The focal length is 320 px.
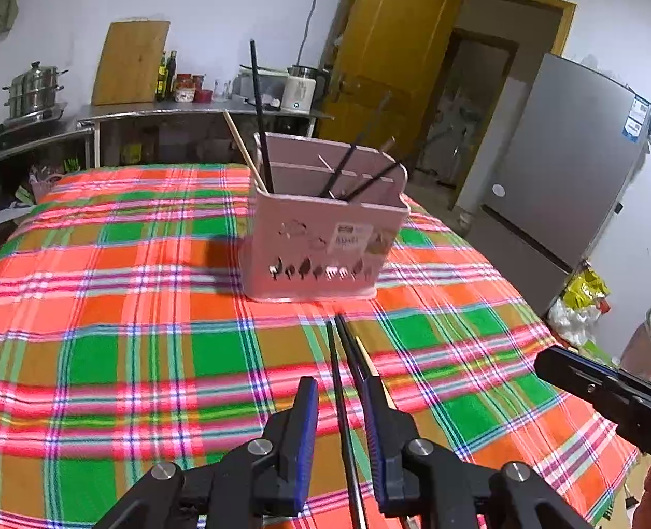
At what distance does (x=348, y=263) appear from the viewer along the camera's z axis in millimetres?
316

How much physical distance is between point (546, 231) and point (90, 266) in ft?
4.376

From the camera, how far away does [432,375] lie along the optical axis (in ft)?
0.892

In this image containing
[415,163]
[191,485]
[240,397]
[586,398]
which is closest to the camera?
[191,485]

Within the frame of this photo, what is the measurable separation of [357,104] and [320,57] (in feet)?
1.474

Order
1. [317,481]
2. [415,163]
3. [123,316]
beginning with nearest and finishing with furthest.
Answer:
1. [317,481]
2. [123,316]
3. [415,163]

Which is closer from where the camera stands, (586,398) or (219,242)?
(586,398)

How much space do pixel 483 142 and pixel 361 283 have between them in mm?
3076

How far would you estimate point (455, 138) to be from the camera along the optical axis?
364.7 centimetres

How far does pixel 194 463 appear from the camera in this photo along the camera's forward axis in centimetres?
16.1

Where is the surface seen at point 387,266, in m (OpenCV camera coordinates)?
(0.080, 0.002, 0.408)

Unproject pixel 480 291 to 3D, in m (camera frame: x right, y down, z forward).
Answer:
(0.217, 0.034, 0.408)

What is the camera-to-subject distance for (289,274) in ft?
0.993

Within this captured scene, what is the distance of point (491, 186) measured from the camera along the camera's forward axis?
1.182m

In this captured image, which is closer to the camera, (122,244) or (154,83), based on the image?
(122,244)

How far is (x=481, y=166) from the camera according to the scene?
280.2 cm

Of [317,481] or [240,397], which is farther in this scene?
[240,397]

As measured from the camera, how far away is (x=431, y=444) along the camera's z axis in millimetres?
70

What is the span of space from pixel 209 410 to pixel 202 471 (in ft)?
0.484

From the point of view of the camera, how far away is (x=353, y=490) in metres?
0.168

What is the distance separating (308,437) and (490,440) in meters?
0.221

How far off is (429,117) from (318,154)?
11.496 feet

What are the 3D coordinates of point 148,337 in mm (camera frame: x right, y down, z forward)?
(-148, 56, 230)
